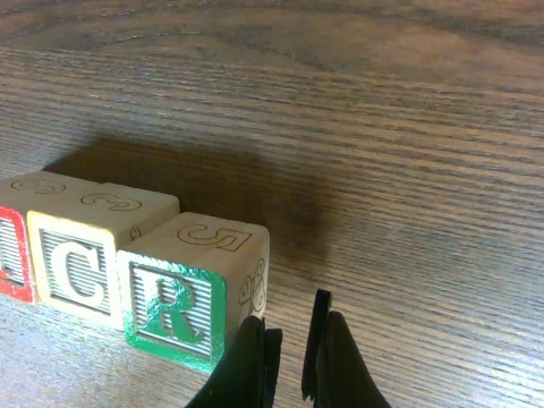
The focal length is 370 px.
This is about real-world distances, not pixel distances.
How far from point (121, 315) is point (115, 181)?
4.6 cm

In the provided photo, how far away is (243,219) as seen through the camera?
0.361ft

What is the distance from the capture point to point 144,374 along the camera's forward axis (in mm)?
147

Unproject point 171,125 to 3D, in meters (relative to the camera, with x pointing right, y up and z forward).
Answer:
(-0.030, 0.023, 0.108)

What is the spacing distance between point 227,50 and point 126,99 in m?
0.036

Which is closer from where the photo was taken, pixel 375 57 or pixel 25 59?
pixel 375 57

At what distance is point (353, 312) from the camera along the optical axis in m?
0.108

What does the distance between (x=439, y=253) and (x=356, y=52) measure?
54 mm

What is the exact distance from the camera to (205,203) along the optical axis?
113mm

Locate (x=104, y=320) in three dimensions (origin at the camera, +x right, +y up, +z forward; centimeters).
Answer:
(-4.6, -3.2, 10.0)

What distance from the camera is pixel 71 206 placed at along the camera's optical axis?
102 mm

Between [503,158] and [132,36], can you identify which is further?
[132,36]

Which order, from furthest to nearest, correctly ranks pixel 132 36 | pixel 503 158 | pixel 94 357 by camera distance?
pixel 94 357 → pixel 132 36 → pixel 503 158

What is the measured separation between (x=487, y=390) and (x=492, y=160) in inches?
2.56

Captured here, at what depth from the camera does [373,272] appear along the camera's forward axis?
10.2cm

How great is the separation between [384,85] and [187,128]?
0.182 ft

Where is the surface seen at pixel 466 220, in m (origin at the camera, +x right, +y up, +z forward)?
(0.048, -0.004, 0.090)

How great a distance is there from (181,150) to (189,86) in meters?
0.019

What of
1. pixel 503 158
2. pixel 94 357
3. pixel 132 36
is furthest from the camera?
pixel 94 357

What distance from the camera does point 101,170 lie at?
0.122 metres

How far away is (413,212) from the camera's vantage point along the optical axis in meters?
0.093

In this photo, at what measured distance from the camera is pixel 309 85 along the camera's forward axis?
0.092 metres

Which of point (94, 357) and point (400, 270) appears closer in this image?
point (400, 270)
